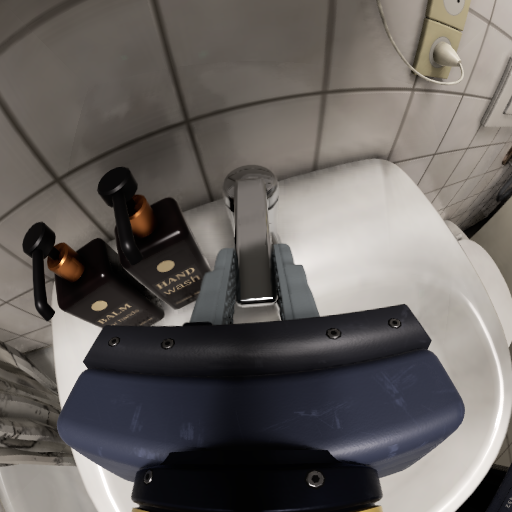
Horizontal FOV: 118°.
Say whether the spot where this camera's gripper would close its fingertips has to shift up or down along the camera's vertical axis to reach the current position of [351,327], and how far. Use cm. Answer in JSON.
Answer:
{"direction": "down", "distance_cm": 2.0}

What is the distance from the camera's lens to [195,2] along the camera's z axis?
4.45 inches

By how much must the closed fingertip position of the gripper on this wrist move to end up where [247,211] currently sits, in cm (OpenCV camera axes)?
(-0.5, -3.3, 0.4)

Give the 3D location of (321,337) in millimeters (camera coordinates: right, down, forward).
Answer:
(19, 24, 68)

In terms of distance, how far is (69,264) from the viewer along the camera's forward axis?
0.139 m

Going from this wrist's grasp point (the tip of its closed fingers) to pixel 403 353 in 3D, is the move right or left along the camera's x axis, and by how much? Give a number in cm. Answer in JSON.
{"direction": "right", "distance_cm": 4.2}

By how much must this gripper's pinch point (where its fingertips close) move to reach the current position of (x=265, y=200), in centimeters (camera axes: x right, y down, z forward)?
(0.7, -4.1, 0.9)

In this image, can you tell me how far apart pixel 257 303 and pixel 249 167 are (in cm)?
11.8

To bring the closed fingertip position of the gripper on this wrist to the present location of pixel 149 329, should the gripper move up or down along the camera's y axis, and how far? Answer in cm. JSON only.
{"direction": "down", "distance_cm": 2.3}

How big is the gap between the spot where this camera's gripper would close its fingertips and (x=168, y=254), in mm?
63

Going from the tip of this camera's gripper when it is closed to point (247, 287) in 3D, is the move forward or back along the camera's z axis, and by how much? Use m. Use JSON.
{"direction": "back", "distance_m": 0.022}

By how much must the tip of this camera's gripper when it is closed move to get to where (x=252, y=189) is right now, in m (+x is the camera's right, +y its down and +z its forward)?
(-0.002, -0.051, 0.014)

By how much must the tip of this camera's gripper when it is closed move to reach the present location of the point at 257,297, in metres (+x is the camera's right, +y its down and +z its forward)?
(0.002, 0.021, -0.026)

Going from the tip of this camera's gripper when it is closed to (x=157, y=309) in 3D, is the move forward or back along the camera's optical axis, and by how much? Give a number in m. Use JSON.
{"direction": "forward", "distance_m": 0.068}

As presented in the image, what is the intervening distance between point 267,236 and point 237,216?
0.026m

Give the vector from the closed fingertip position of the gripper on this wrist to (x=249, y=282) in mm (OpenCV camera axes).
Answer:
(-3, 13, -21)

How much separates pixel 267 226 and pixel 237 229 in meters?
0.020

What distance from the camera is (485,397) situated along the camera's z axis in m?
0.186

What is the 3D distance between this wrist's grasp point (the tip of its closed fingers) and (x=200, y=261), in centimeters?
5.9

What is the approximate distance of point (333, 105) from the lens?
244mm
